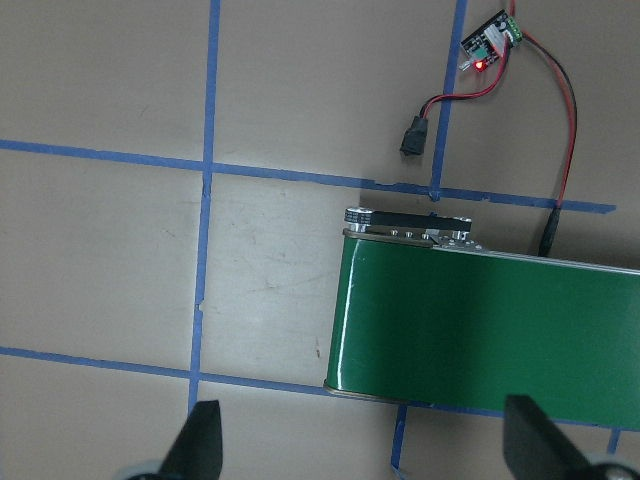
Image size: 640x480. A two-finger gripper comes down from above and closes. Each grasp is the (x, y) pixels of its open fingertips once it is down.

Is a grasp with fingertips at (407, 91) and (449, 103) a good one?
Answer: No

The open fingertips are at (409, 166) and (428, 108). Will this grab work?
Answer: Yes

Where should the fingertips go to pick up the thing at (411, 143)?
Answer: [[394, 129], [435, 143]]

